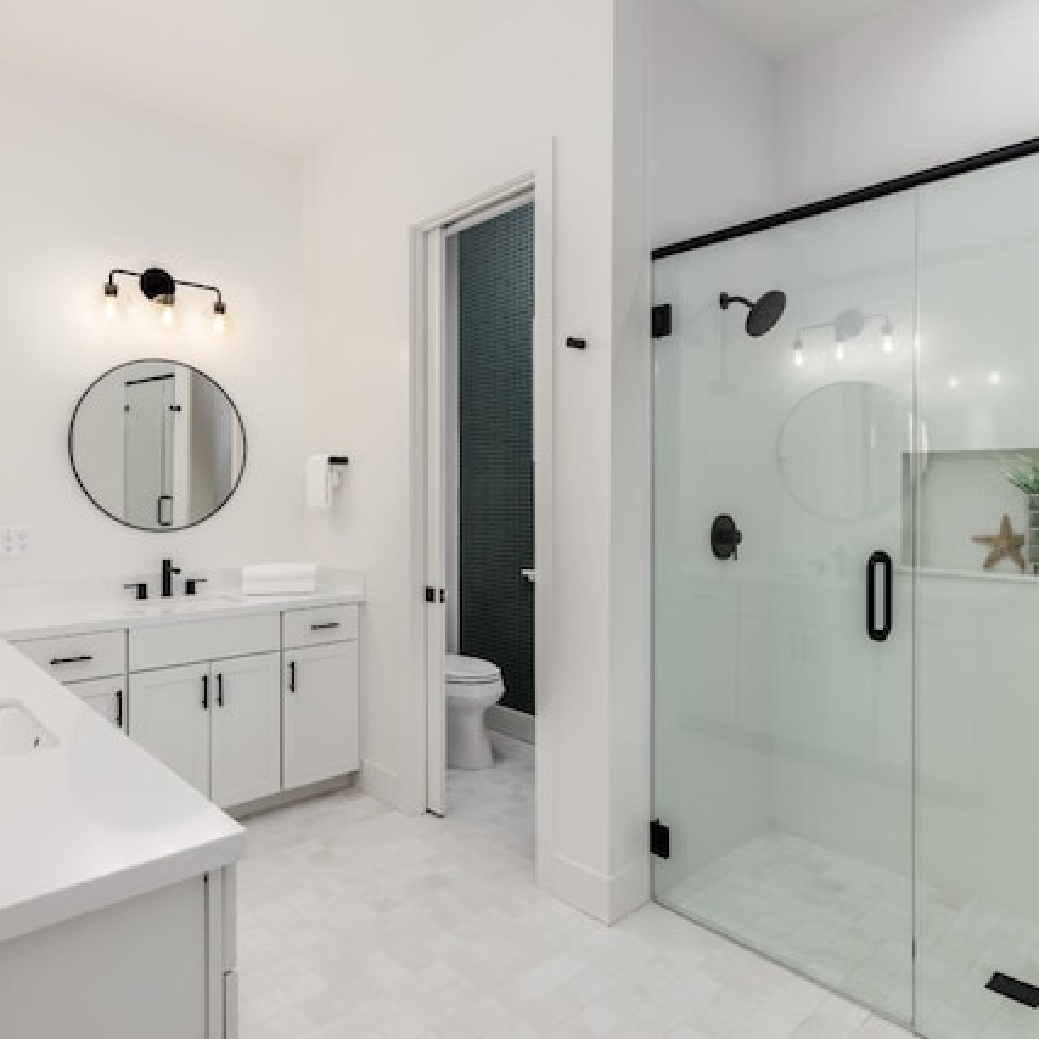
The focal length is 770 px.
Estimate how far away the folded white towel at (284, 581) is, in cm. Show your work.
Edge pixels: (241, 579), (318, 579)
Physical size ≈ 32.4 cm
Size in pixels = 318 - 241 = 77 px
Depth = focal length × physical size / size in pixels = 770 × 32.4 / 77 = 324.0 cm
